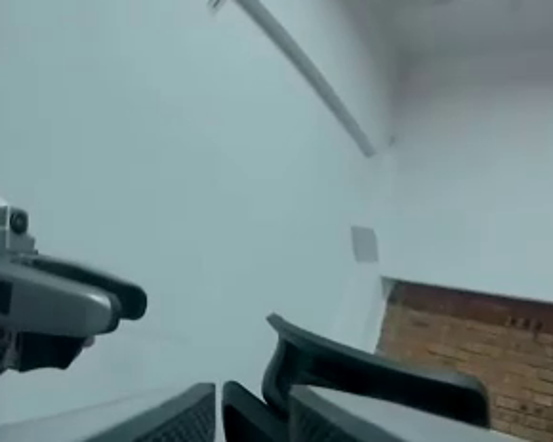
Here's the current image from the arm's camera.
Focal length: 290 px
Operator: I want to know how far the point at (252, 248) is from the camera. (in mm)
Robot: 1178 millimeters
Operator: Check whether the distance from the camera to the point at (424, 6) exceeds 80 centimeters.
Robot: yes
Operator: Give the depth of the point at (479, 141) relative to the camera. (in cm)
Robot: 163.9 centimeters
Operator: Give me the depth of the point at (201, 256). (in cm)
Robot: 99.7 centimeters
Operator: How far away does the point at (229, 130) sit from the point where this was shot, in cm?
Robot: 106.2 centimeters
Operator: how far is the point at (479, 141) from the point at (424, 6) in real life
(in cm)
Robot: 105.6 centimeters
